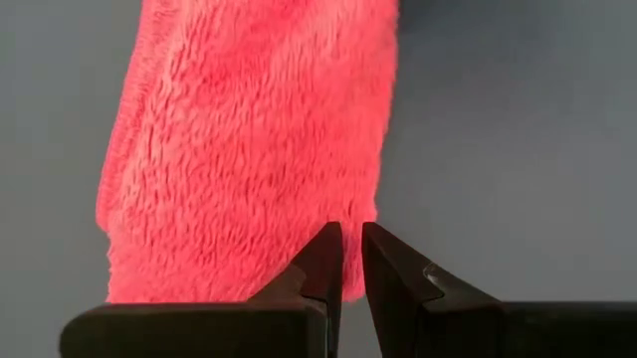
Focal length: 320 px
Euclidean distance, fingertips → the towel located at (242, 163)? 1.7 inches
